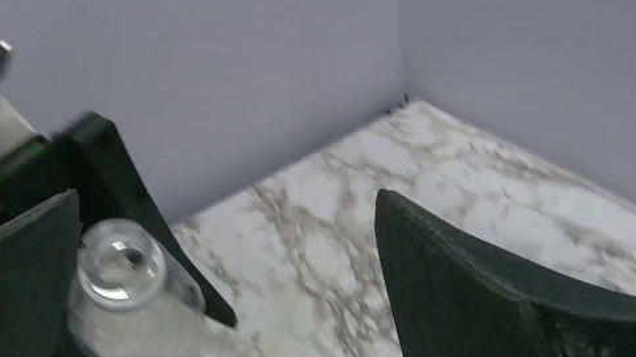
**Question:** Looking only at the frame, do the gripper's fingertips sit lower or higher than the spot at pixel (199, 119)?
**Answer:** lower

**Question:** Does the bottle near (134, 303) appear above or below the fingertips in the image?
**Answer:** below

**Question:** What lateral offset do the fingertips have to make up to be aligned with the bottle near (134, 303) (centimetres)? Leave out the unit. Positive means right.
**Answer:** -3.4

